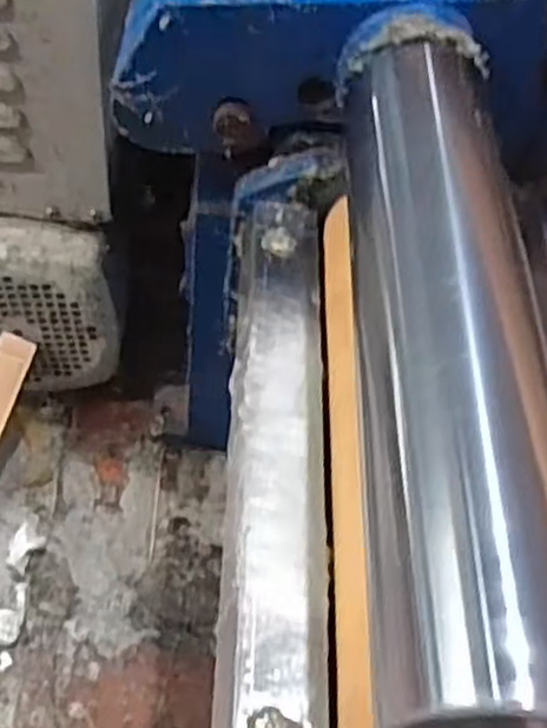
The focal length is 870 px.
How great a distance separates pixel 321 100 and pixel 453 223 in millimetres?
124

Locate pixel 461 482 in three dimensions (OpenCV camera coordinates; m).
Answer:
(0.047, 0.030, 0.227)

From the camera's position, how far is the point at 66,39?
0.421 m

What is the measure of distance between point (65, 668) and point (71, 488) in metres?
0.122

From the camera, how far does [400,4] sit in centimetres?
34.9

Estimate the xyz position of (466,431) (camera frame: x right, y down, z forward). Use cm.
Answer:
(5.0, 1.8, 23.6)

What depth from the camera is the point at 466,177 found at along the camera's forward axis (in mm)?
298

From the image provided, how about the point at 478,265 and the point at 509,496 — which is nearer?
the point at 509,496

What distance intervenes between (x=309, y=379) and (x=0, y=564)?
1.016 ft

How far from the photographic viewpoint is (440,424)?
0.239 metres

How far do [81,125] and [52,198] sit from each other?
2.30 inches

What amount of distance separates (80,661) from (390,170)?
342 millimetres

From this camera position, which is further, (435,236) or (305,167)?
(305,167)

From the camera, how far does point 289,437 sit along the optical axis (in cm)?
32.0

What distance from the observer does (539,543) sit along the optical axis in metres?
0.216

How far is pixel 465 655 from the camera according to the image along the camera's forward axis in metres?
0.201

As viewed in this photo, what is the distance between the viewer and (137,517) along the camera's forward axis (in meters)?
0.564

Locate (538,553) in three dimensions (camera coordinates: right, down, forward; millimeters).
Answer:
(62, 45, 215)

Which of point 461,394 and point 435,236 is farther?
point 435,236

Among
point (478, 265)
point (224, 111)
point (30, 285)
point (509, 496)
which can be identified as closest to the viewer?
point (509, 496)

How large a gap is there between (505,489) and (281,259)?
0.590 feet

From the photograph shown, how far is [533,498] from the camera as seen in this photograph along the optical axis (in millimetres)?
224

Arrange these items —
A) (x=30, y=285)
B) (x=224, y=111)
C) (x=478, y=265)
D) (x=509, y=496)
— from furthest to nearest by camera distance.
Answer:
(x=30, y=285) → (x=224, y=111) → (x=478, y=265) → (x=509, y=496)
